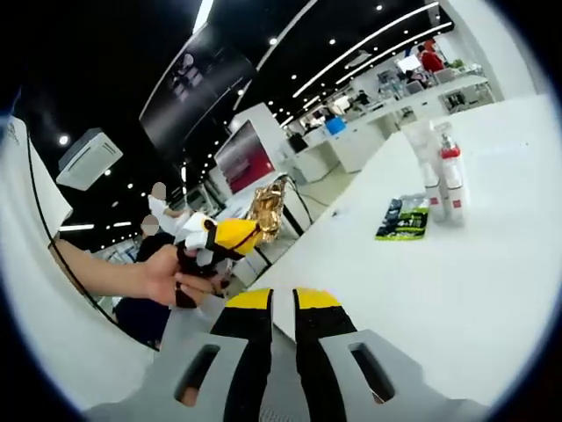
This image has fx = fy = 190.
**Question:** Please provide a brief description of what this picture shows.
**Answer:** A wide-angle view from a gripper shows a white table with a few small items on it in a busy open-plan office, while a person's arm reaches in beside another yellow-tipped gripper holding a shiny gold object.

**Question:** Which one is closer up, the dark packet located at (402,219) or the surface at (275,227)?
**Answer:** Between the dark packet located at (402,219) and the surface at (275,227), the one closer to the camera is the surface at (275,227).

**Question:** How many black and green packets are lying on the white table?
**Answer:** One

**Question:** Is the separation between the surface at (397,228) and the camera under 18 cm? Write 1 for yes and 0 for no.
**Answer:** 0

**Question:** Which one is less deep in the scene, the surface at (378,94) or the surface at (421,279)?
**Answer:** In the comparison between the surface at (378,94) and the surface at (421,279), the closer to the camera is the surface at (421,279).

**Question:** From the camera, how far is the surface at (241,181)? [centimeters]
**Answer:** By my estimate, the surface at (241,181) is 78.8 cm from the camera.

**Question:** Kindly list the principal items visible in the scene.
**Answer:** White table, red and white bottle or tube containers, dark packet, yellow-tipped grippers, shiny gold wrapper-like object, person's arm, wall screens, ceiling lights, desks

